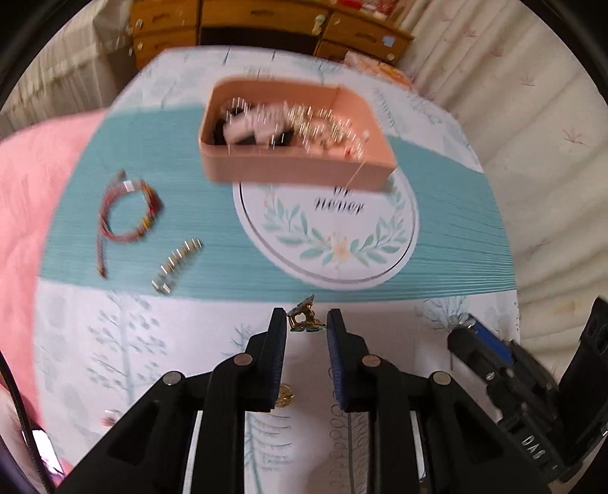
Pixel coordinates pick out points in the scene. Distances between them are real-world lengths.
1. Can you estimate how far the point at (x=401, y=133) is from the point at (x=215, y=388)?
approx. 373 mm
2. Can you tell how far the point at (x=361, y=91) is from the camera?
approx. 313 mm
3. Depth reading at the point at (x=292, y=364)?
approx. 168 mm
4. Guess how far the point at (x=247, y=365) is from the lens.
approx. 74 mm
